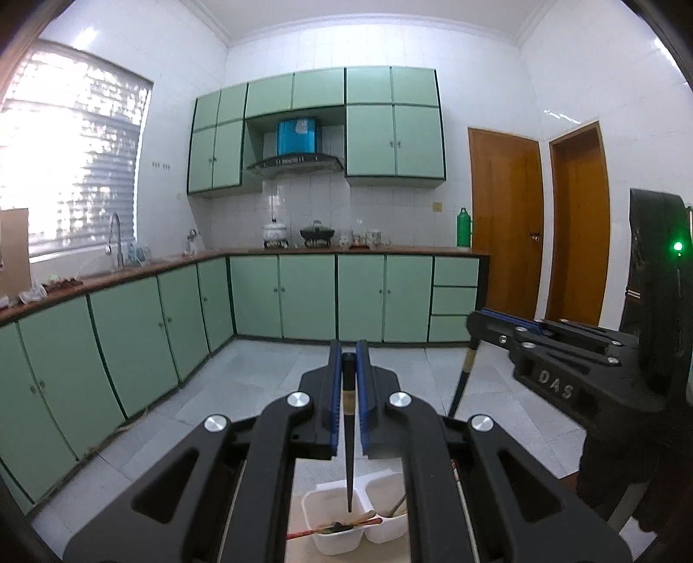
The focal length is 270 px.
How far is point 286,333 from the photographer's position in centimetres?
215.1

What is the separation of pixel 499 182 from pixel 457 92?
104.4 cm

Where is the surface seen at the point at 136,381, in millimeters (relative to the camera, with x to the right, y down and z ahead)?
(-1131, 516, 1006)

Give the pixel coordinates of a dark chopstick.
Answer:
[348, 454]

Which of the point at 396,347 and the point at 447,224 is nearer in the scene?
the point at 396,347

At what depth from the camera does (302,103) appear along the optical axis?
182.6cm

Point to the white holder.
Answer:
(342, 543)

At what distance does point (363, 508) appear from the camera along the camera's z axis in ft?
0.768

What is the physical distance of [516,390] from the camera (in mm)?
1337

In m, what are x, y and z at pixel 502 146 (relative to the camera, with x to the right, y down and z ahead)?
(1.553, -1.396, 2.112)

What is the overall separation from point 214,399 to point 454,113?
310.4 centimetres

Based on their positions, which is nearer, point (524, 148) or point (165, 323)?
point (165, 323)

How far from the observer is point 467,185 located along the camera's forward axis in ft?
7.374

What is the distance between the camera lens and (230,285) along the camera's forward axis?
2.117 m

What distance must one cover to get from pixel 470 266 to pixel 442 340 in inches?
24.48

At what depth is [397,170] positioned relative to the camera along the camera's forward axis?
1.874 meters

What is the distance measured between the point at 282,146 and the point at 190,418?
2186mm

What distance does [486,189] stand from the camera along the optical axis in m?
2.232

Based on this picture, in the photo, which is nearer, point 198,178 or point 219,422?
point 219,422
